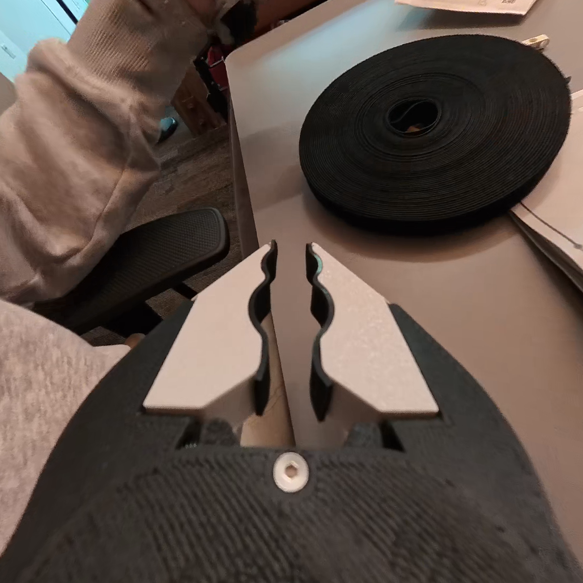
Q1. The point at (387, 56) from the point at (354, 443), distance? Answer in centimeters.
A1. 32 cm

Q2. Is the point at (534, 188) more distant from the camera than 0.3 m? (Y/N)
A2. N

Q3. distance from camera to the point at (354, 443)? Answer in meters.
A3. 0.06 m

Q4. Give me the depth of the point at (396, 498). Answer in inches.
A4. 2 in

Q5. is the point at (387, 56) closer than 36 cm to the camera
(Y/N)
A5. Y

